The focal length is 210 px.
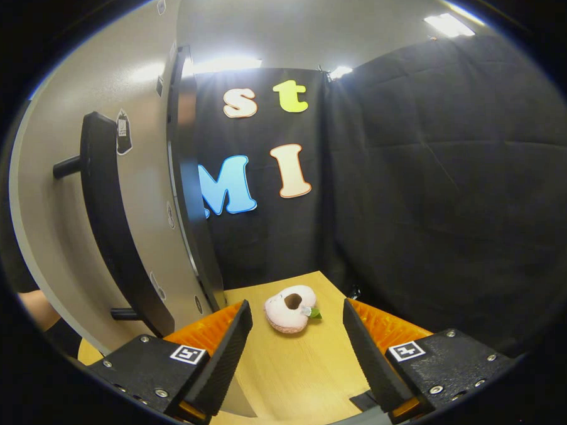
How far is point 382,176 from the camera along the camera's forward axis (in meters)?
0.800

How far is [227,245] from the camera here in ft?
2.848

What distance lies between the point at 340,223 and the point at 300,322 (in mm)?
634

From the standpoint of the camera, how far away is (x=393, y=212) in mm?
778

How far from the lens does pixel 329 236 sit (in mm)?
1030

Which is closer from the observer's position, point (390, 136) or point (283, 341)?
point (283, 341)

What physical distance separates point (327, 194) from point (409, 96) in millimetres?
691

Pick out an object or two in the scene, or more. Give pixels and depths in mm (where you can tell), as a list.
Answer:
- pink plush coaster (287, 309): 514 mm
- tabletop (300, 366)

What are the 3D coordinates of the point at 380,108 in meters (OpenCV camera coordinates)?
(0.436, -0.543, 0.717)

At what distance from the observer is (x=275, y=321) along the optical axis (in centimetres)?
48.9

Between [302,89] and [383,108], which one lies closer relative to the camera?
[383,108]

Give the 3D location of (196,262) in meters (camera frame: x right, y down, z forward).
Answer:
(-0.187, 0.120, 0.384)

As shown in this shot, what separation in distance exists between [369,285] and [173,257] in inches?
37.77

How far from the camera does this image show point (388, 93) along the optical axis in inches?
25.71

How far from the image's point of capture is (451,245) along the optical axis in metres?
0.554

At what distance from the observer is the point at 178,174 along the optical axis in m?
0.345

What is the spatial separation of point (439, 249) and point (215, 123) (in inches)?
47.11

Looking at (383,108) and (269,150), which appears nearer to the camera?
(383,108)
